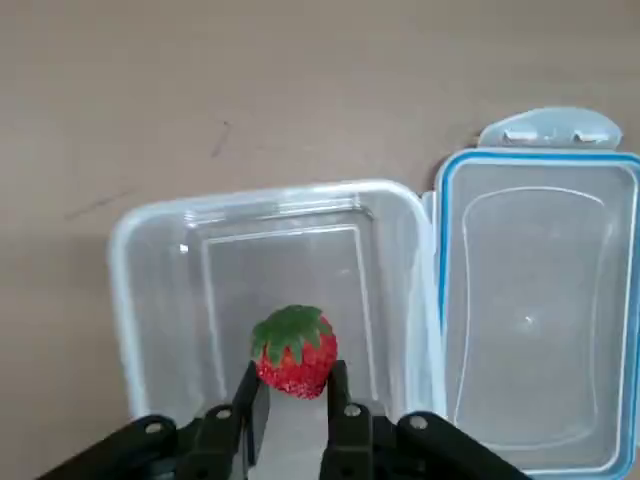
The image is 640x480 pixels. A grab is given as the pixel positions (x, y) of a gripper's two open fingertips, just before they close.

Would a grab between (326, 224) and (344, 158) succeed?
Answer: Yes

